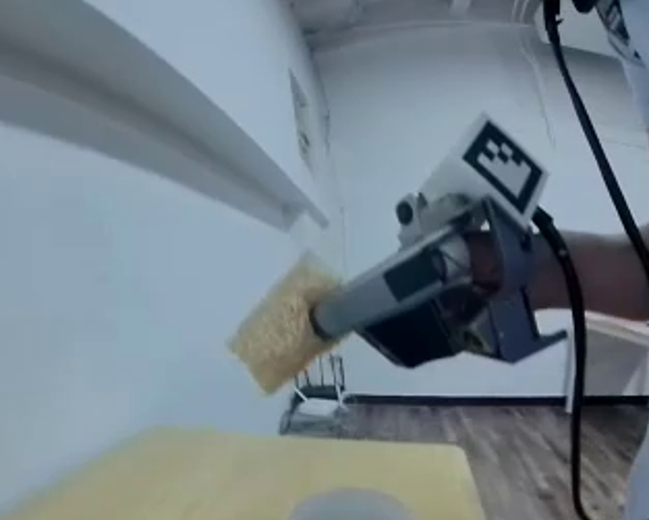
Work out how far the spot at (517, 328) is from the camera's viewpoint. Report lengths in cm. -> 20.0 cm
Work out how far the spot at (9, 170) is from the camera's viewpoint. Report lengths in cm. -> 35.1 cm
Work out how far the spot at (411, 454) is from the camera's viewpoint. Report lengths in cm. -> 40.3 cm
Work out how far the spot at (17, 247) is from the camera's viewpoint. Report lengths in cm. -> 34.7 cm
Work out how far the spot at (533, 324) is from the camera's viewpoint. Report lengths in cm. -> 20.2 cm
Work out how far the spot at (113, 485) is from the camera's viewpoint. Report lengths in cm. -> 31.2 cm
